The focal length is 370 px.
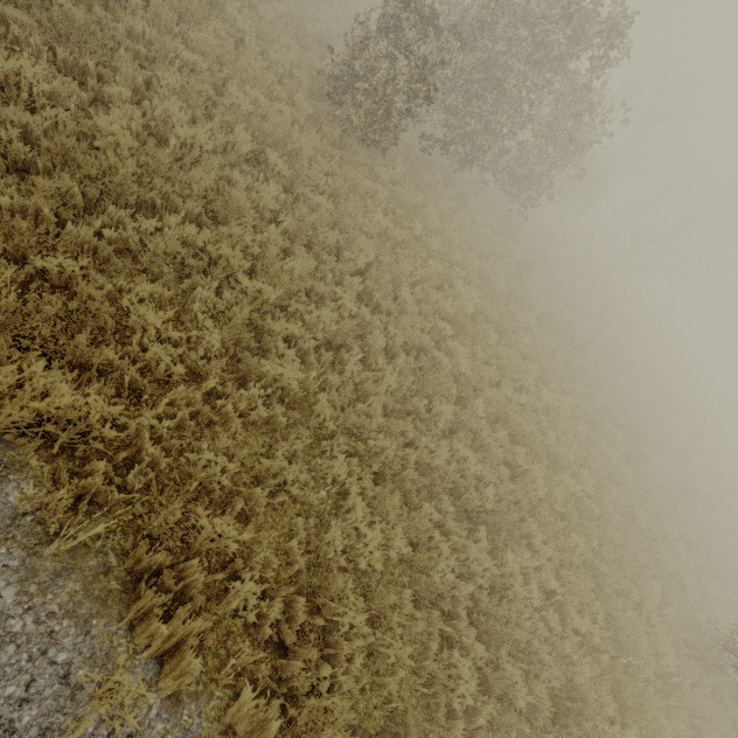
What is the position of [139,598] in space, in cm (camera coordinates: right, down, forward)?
(-188, 188, 308)

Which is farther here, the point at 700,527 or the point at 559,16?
the point at 700,527

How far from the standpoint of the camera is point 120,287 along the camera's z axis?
4583 mm

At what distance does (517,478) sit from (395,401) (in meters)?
3.36

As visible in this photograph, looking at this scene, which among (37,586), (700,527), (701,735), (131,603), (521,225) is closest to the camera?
(37,586)

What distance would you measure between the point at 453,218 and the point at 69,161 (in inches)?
431

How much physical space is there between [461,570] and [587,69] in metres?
13.3

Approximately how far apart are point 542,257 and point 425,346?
42.4 feet

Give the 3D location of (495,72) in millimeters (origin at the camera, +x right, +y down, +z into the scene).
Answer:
(3795, -8844, 11121)

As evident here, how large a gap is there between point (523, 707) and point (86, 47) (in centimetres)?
1130

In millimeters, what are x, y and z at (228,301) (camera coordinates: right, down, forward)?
(-1980, -947, 5275)

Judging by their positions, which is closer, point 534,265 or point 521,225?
point 534,265

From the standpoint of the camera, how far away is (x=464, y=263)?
1096 centimetres

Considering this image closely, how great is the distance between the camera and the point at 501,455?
7315 mm

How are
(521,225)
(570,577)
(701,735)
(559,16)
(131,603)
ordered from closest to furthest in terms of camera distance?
(131,603), (570,577), (701,735), (559,16), (521,225)

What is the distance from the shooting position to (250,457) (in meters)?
4.59

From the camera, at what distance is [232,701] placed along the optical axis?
331cm

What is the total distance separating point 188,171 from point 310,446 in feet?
15.4

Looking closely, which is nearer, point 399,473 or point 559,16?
point 399,473

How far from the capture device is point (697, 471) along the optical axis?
17.0 meters

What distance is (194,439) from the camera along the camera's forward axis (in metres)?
4.27

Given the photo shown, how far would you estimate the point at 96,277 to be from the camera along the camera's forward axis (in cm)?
419

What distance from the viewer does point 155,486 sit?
141 inches
